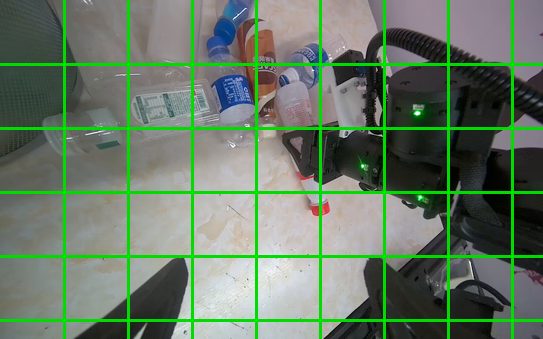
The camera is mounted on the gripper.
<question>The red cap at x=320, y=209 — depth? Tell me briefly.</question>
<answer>32.2cm.</answer>
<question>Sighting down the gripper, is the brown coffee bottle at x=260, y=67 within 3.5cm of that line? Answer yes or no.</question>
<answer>No</answer>
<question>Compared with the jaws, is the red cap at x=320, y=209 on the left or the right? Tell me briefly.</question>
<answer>My answer: right.</answer>
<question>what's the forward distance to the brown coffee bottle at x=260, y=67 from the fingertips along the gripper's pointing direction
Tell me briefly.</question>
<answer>Around 24.8cm to go.</answer>
